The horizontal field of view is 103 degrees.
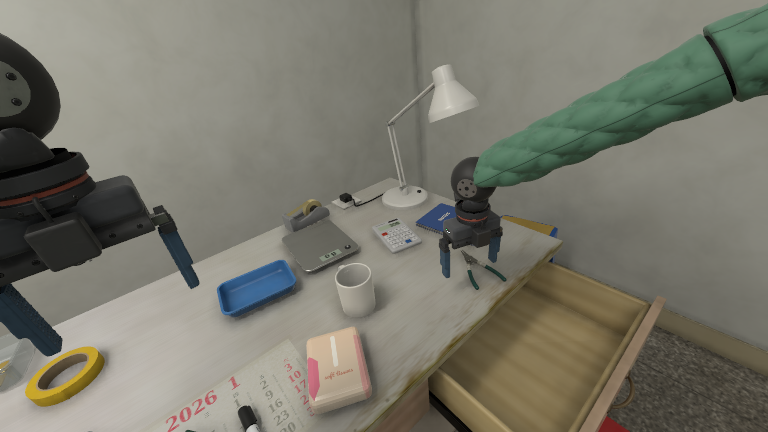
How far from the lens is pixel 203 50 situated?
1208mm

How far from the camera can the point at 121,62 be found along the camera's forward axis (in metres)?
1.072

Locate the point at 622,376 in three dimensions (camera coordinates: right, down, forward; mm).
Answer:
(426, 287, 555)

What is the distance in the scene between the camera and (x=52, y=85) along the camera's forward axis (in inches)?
9.17

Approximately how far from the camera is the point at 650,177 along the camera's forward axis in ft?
4.073

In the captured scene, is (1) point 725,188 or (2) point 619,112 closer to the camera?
(2) point 619,112

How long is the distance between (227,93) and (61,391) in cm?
111.7

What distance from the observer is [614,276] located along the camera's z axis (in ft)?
4.942

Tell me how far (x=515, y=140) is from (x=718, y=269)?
1.318m

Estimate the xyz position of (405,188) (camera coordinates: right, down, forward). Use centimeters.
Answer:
(7.8, -9.9, 112.2)

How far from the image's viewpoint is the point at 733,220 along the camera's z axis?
1107 mm

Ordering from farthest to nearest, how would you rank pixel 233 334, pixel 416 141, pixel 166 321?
1. pixel 416 141
2. pixel 166 321
3. pixel 233 334

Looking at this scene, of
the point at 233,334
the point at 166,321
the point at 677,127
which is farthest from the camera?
the point at 677,127

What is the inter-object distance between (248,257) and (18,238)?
0.719m

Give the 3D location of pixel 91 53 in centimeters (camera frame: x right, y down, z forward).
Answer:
(-96.2, -53.4, 102.0)

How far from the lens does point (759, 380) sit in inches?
47.01

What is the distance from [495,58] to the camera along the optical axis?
5.009ft

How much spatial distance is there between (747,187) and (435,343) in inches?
49.47

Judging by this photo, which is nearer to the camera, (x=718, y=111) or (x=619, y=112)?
(x=619, y=112)

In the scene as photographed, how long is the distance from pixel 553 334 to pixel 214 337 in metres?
0.810

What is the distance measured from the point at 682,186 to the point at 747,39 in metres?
1.151

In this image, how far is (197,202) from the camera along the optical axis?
1.371 m

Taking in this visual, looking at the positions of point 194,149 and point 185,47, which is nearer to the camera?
point 185,47
